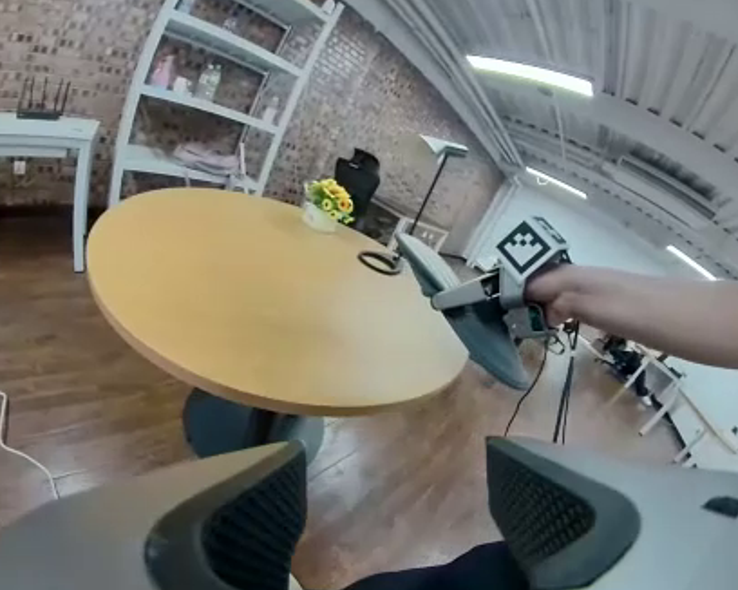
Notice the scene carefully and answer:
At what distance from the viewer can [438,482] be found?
1101 millimetres

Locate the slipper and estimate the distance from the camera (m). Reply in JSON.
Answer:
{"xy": [478, 323], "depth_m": 0.366}

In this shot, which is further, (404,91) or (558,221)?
(558,221)

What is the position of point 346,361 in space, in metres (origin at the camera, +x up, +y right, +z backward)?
(-0.106, -0.037, -0.432)

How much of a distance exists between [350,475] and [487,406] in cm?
123.8

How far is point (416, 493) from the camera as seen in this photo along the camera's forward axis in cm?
101.6

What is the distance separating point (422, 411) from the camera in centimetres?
150.4

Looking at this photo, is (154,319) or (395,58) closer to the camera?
(154,319)

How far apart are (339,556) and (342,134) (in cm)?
355.7

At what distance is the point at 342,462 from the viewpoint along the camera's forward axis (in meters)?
1.05

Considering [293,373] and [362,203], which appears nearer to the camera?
[293,373]

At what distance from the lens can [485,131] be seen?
4.39 meters

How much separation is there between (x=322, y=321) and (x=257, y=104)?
2551 mm

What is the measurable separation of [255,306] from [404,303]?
1.380 feet

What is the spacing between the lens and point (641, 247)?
4149mm

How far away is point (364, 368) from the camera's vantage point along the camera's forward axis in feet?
1.43

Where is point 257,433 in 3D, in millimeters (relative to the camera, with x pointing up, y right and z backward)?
(-434, -359, -784)

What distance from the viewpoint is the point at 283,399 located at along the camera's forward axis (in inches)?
12.39
